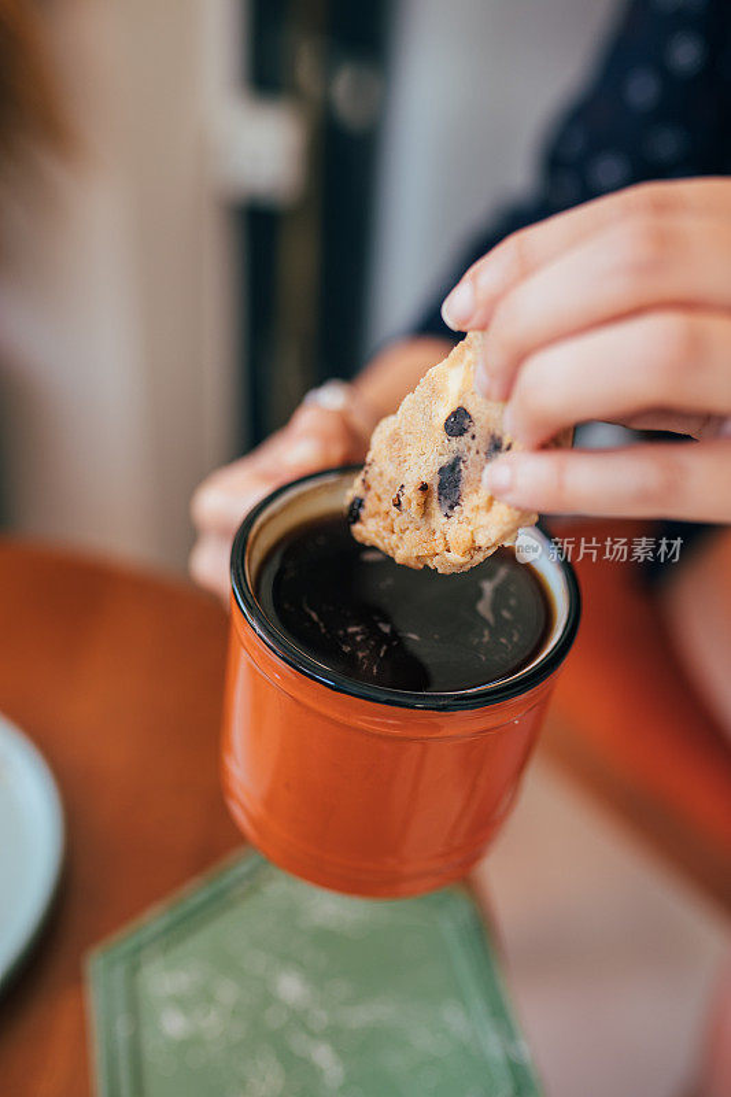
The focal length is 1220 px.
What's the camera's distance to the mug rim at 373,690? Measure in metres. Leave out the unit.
0.283

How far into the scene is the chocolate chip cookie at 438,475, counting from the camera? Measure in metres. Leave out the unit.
0.292

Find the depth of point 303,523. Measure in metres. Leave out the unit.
0.344

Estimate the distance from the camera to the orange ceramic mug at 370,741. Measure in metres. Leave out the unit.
0.293

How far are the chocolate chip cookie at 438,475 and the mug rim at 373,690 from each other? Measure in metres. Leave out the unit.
0.054

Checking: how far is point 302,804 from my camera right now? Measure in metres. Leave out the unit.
0.317

